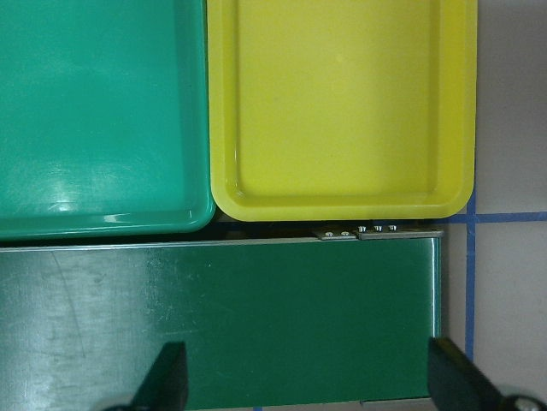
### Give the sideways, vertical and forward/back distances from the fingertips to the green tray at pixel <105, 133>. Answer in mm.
185 mm to the left, 104 mm up, 257 mm forward

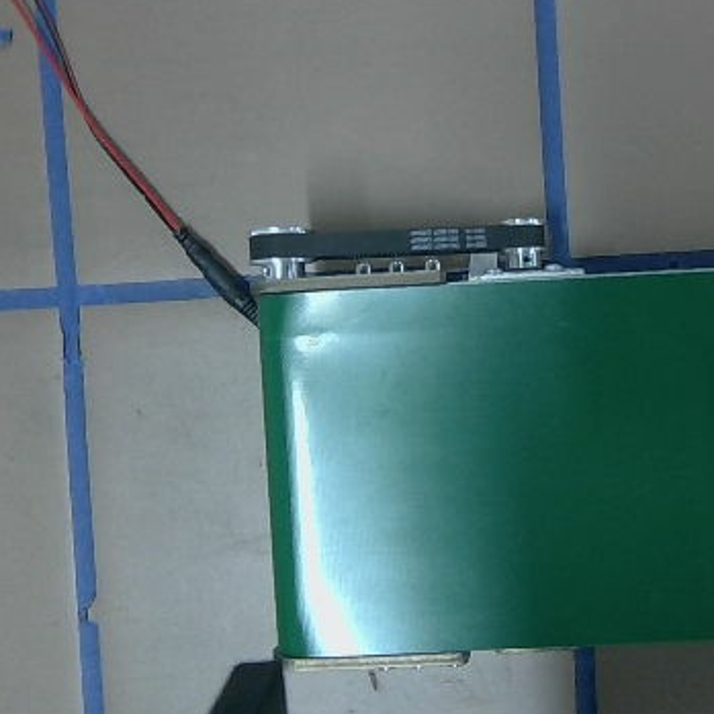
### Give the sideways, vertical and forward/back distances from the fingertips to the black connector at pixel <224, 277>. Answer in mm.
144 mm to the left, 53 mm up, 298 mm forward

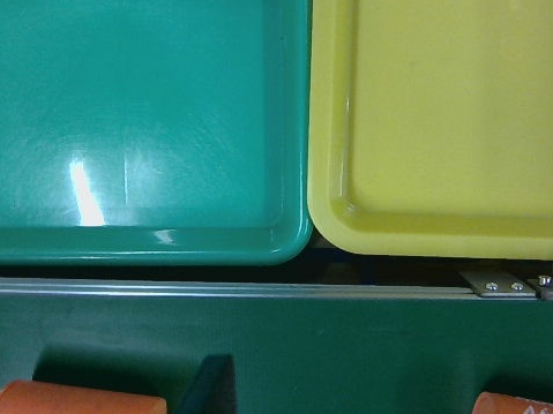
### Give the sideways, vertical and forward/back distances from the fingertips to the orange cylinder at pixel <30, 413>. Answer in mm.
179 mm to the left, 80 mm down, 106 mm forward

